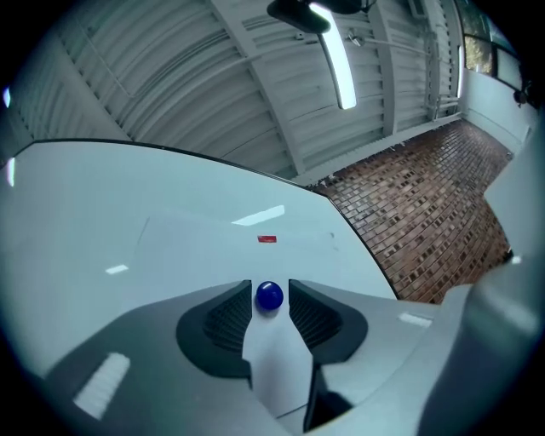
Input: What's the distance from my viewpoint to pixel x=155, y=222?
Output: Roughly 0.13 m.
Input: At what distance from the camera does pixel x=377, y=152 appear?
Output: Roughly 1.22 m.
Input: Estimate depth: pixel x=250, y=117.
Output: Roughly 1.11 m.
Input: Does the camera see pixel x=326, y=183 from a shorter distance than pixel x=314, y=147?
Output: Yes.
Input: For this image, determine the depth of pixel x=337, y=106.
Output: Roughly 1.14 m.
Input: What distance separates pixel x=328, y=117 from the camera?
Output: Roughly 1.22 m.
